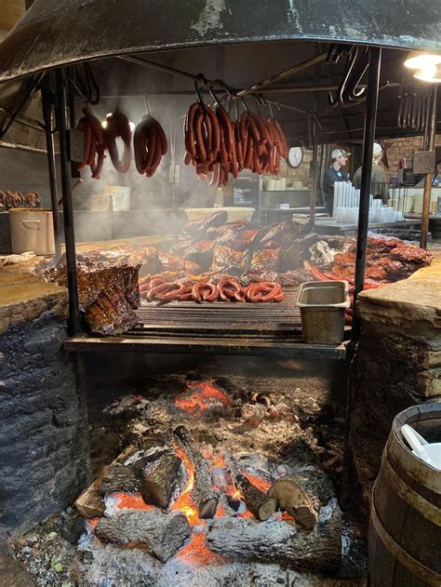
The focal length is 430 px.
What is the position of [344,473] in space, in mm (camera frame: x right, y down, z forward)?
(954, 1387, 3309)

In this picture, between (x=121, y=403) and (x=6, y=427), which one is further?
(x=121, y=403)

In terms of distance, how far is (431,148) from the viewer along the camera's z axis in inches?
206

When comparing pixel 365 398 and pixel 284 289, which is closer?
pixel 365 398

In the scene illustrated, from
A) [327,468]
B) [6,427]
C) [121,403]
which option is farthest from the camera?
[121,403]

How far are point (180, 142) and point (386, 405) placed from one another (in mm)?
8257

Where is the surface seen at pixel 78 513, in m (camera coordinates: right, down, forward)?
(-1.10, 1.71, 3.35)

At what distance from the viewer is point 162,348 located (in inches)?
126

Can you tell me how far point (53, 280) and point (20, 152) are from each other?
6.18 metres

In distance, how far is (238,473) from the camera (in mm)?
3449

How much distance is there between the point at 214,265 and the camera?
5.59 meters

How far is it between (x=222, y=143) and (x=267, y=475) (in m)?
3.50

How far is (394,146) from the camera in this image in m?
21.0

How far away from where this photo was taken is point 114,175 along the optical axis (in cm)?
1003

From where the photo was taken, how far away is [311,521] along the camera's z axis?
3.00m

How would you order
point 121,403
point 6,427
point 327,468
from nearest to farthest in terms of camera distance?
point 6,427, point 327,468, point 121,403

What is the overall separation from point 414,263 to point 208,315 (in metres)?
2.57

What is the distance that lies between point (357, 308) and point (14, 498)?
2804 mm

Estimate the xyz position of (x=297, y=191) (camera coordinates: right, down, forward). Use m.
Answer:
(2.90, -3.86, 16.25)

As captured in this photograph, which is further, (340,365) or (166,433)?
(340,365)

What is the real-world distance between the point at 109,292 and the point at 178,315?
664mm

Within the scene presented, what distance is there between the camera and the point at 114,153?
4.85 metres

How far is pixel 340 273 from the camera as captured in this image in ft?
17.4
